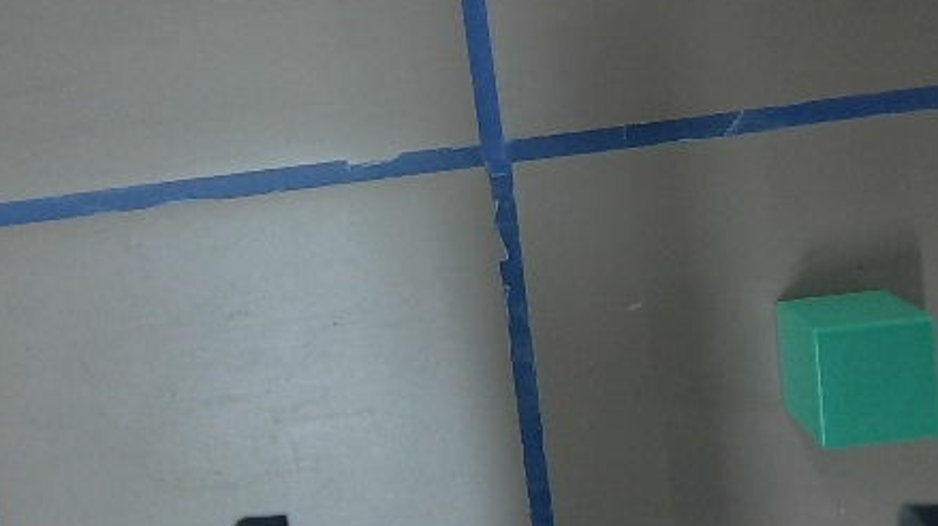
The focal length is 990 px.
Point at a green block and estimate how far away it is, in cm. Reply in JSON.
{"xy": [857, 353], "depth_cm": 39.1}
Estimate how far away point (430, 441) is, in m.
0.44
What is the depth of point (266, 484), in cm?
43.9
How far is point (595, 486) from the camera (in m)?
0.45
